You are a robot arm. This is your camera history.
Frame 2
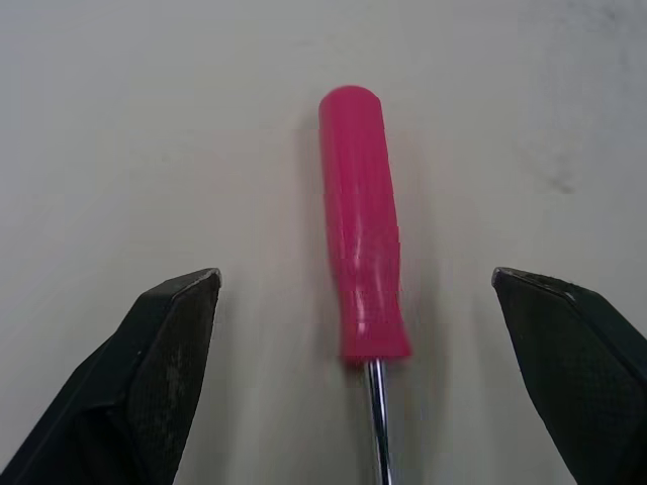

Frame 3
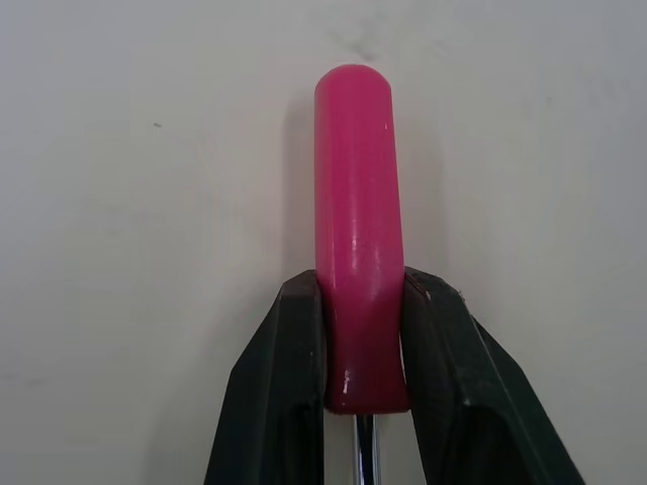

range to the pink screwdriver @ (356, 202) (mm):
92
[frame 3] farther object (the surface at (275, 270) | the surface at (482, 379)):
surface at (275, 270)
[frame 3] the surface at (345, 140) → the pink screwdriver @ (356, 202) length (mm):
17
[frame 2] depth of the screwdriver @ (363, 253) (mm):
111
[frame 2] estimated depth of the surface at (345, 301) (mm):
110
